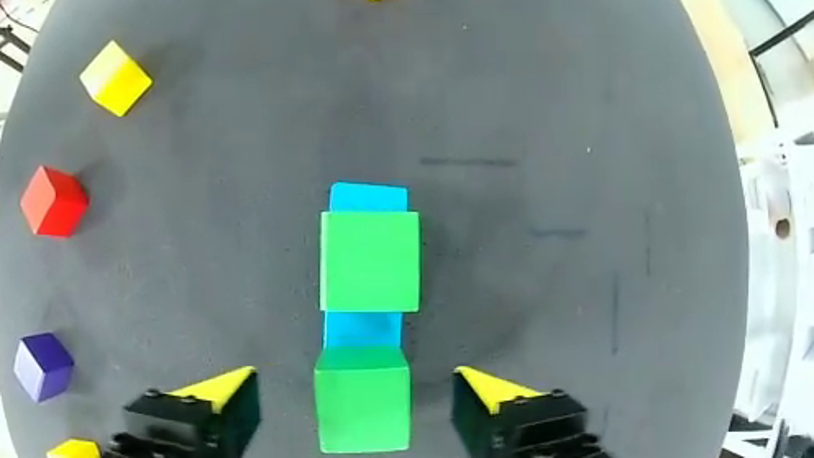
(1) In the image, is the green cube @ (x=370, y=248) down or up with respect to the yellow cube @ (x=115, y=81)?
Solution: down
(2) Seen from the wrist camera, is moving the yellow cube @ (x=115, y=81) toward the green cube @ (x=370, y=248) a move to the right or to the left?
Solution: right
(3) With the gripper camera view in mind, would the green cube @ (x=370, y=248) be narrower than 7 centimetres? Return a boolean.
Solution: True
